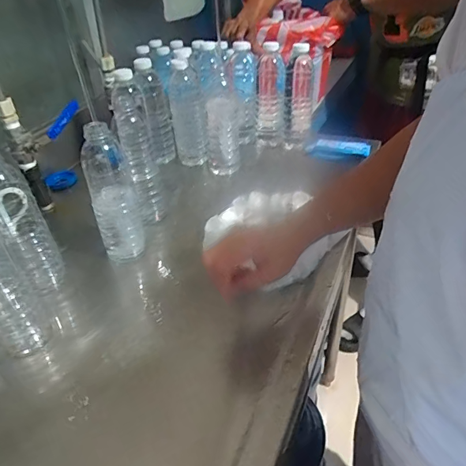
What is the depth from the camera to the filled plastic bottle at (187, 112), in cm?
79.8
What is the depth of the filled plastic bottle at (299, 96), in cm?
82.3
